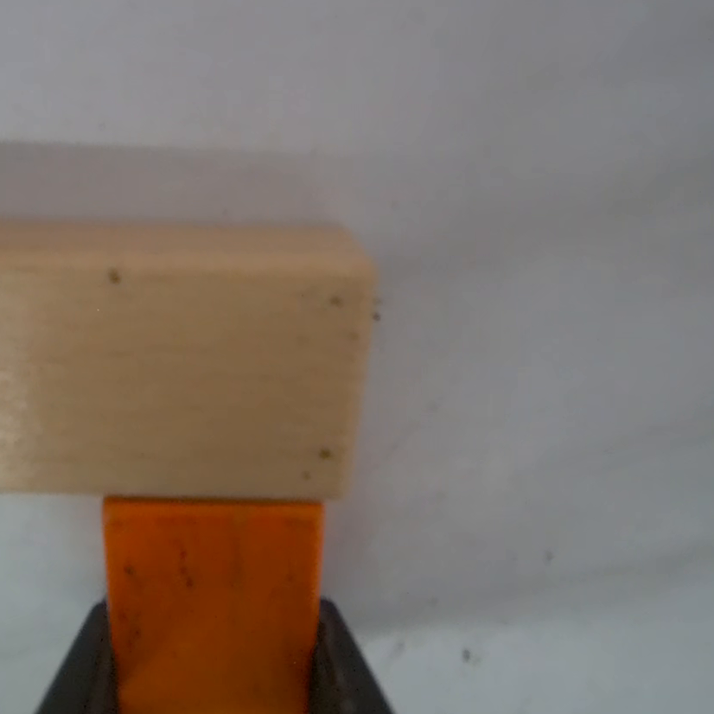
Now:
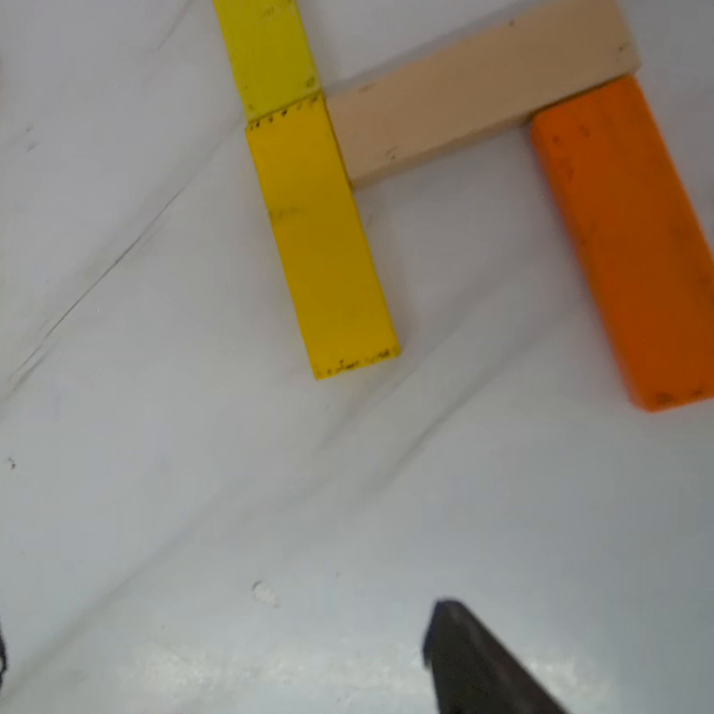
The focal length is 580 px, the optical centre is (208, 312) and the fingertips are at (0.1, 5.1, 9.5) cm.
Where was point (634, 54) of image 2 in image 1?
[341, 471]
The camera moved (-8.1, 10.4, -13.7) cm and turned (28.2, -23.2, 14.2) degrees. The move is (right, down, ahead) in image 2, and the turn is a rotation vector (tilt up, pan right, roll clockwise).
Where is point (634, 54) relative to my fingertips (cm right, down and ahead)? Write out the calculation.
Match in image 1: (341, 471)
Lens distortion: small
With the camera's turn undone = (341, 471) rotated by (-28.2, 23.2, -14.2) degrees = (865, 864)
Disparity in y = 864 - 54 = 810 px
Pixels from centre = 864 - 312 = 552 px
Depth = (focal length * move down - pixels from centre * move ahead) / disparity = (580 * 10.4 - 552 * (-13.7)) / 810 = (6032 - (-7562.4)) / 810 = 13594.4 / 810 = 16.8 cm
Right of the camera: about 12.4 cm
Down from the camera: about -7.0 cm
From the fingertips = (right, down, depth) - fingertips = (12.4, -7.0, 16.8) - (0.1, 5.1, 9.5) = (12.3, -12.1, 7.3) cm
Between the fingers? no
